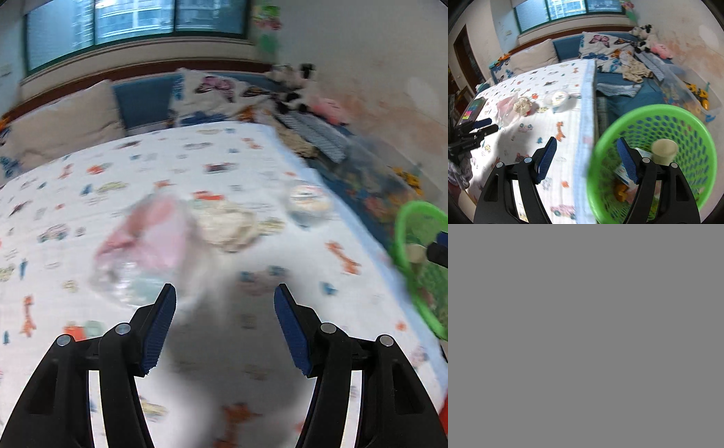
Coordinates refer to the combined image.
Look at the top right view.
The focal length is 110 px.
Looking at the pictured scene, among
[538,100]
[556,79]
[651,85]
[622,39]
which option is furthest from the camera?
[622,39]

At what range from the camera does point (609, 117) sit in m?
0.60

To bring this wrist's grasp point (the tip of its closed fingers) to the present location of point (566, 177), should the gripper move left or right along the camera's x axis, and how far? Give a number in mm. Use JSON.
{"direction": "left", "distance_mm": 38}

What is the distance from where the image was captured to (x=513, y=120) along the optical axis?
0.27 m

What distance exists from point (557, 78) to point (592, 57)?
72.6 cm

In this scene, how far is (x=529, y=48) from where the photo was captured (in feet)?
3.12

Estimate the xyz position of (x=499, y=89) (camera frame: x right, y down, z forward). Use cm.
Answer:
(-51.2, -12.7, 46.1)

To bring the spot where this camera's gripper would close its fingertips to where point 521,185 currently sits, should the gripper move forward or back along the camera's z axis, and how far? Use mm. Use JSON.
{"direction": "back", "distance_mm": 83}

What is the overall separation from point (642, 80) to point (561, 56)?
90.6cm

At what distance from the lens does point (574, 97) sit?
29.8 cm

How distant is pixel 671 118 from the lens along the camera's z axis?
0.602 feet

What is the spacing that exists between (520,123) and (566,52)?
3.505ft

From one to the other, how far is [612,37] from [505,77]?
143.0 centimetres

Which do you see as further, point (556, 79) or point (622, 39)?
point (622, 39)

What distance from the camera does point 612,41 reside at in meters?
0.90

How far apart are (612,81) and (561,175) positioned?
80.9 cm

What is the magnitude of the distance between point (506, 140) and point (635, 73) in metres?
0.96

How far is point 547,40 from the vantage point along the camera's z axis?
927 millimetres

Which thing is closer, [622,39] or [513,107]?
[513,107]

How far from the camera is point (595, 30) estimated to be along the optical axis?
112.3cm

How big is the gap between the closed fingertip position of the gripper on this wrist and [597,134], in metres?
0.10

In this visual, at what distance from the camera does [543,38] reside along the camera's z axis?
46.17 inches

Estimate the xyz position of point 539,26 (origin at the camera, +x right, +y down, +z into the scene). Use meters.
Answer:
(-0.866, -1.562, 1.339)

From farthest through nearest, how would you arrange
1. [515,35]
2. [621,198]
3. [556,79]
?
[515,35] > [556,79] > [621,198]

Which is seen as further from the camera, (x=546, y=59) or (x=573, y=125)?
(x=546, y=59)

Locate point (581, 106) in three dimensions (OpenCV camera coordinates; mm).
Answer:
(-13, -12, 269)

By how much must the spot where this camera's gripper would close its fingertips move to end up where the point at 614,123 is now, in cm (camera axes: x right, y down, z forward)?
(5.1, -1.4, 6.4)
